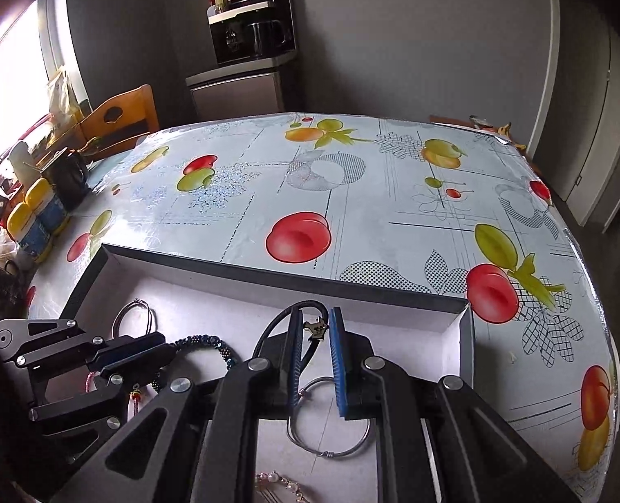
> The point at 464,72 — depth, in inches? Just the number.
30.6
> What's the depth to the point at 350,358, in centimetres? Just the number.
8.2
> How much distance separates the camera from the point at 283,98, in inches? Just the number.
33.1
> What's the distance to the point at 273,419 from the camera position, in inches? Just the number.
2.6
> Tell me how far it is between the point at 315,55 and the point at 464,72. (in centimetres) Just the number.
70.9
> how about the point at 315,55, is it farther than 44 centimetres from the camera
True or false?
true
